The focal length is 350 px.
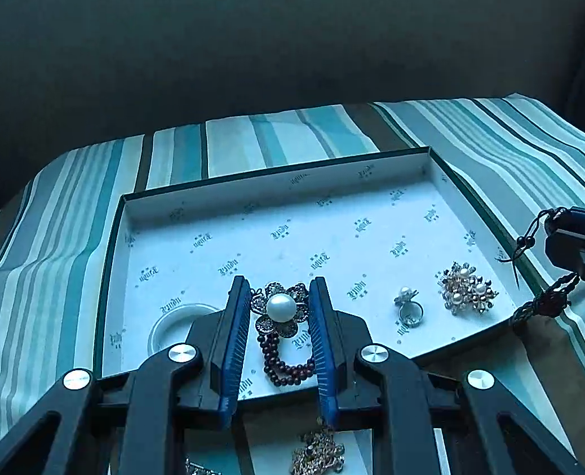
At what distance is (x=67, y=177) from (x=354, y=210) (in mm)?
402

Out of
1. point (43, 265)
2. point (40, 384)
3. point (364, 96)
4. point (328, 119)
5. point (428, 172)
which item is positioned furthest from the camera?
point (364, 96)

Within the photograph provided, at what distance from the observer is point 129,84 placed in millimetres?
615

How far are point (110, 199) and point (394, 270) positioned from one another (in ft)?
1.107

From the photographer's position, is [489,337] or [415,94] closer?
[489,337]

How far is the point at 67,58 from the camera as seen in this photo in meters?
0.527

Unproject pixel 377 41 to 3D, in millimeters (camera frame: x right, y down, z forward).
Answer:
(199, -441, 683)

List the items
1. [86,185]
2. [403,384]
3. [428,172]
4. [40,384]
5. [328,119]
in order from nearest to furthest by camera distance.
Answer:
[403,384] < [40,384] < [428,172] < [86,185] < [328,119]

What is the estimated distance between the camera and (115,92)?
618 millimetres

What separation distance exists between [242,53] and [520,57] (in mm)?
840

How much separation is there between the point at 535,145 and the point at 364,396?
55.8 cm

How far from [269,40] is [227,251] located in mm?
527

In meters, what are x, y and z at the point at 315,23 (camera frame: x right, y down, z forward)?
(0.053, -0.444, 0.624)

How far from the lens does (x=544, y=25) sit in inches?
27.87

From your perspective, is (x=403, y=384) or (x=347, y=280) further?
(x=347, y=280)

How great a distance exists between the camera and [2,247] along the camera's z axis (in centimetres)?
34.8

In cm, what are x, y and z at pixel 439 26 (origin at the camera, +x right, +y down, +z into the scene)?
(36.8, -50.6, 67.6)

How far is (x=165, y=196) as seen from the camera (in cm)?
32.3

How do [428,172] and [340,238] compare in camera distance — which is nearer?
[340,238]

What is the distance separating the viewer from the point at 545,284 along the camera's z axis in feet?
0.862

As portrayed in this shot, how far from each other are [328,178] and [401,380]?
0.294 m

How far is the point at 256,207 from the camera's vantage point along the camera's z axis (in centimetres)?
34.6

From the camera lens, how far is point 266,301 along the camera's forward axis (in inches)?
4.93
